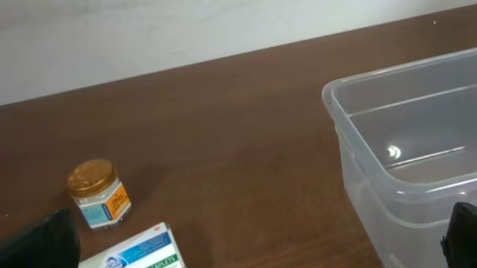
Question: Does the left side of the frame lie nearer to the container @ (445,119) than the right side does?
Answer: no

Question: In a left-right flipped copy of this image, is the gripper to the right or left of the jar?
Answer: left

